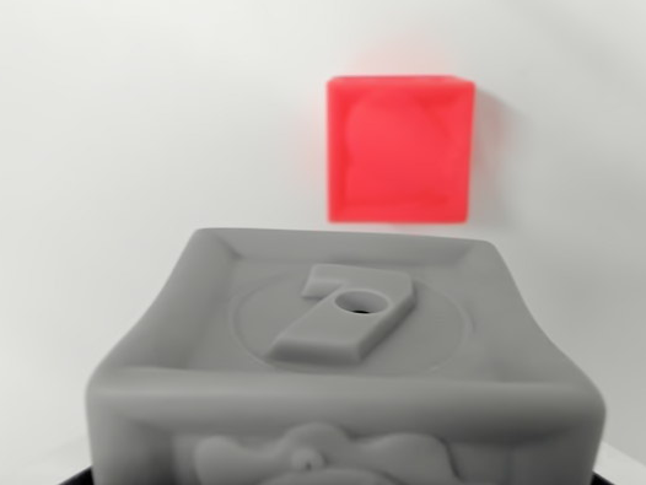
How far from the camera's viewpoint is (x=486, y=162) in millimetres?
280

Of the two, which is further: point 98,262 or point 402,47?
point 98,262

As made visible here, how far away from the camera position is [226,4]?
266mm

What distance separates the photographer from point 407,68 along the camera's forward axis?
0.886 feet

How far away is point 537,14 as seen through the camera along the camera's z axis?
26.0 centimetres

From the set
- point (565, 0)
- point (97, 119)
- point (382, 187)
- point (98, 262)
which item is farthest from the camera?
point (98, 262)

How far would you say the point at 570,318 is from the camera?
0.30 meters

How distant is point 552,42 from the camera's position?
0.864 feet

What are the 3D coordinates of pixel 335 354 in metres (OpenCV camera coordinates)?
(0.002, 0.014, 0.078)

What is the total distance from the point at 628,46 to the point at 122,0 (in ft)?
0.71

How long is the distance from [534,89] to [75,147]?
207 mm

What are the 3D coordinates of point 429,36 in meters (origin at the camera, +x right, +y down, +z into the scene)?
(0.046, -0.089, 0.265)

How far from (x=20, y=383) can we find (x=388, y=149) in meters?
0.23

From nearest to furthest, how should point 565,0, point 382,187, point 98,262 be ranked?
point 382,187
point 565,0
point 98,262

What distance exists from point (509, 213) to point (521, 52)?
7.2cm

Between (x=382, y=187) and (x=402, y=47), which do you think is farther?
(x=402, y=47)

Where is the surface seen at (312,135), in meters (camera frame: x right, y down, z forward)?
(-0.005, -0.048, 0.281)

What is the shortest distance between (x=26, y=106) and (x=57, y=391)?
142 millimetres

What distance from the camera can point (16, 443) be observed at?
1.104 feet

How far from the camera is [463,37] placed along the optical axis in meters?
0.27

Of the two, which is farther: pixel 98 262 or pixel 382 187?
pixel 98 262

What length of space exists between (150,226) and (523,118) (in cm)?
17.9

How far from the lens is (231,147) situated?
28.5 cm
